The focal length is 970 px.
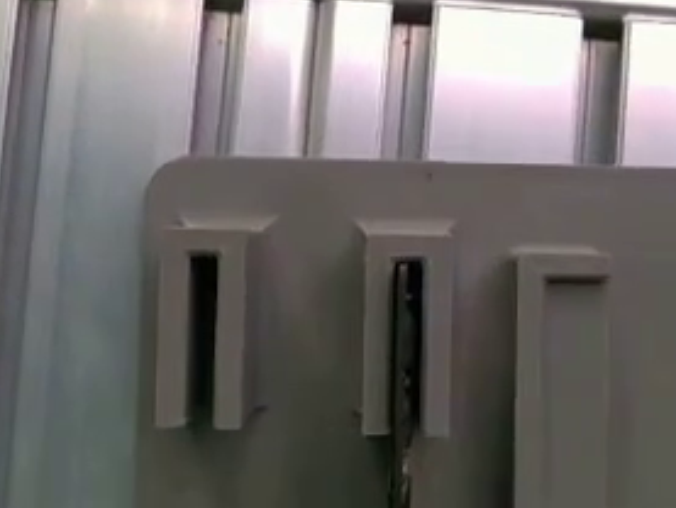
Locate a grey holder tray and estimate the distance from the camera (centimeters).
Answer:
[672, 203], 19.1 centimeters

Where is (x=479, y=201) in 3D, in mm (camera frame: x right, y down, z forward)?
(28, -11, 192)

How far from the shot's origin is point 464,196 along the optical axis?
19.2cm

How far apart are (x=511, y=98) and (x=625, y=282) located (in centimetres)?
4.3

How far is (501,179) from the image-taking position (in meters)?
0.19

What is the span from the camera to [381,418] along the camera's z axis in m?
0.17

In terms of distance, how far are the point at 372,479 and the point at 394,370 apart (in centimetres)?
3.2

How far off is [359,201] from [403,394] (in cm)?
4.1

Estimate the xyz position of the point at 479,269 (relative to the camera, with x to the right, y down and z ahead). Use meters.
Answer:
(0.028, 0.003, 0.191)

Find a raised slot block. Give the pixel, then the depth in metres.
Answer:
(406,333), 0.172 metres

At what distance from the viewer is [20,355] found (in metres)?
0.20

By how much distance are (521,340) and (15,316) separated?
102 mm

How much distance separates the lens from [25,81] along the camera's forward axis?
0.653ft

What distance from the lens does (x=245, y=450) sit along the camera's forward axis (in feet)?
0.64

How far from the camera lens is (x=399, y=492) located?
180 mm

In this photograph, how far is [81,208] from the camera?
0.648 feet
